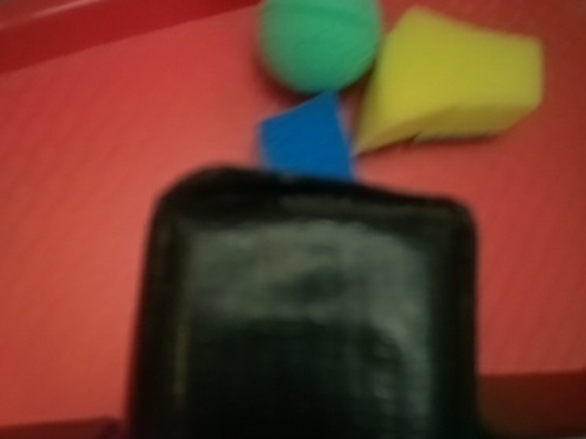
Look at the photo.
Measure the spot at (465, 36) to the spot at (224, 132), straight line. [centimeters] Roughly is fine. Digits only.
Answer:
9
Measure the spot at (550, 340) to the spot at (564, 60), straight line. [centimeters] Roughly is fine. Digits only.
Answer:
11
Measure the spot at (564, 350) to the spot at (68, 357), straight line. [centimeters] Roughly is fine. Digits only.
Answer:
18
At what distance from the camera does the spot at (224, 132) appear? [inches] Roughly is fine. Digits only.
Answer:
8
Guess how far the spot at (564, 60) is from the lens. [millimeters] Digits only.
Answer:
212
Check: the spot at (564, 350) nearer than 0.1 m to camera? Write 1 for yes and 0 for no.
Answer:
0
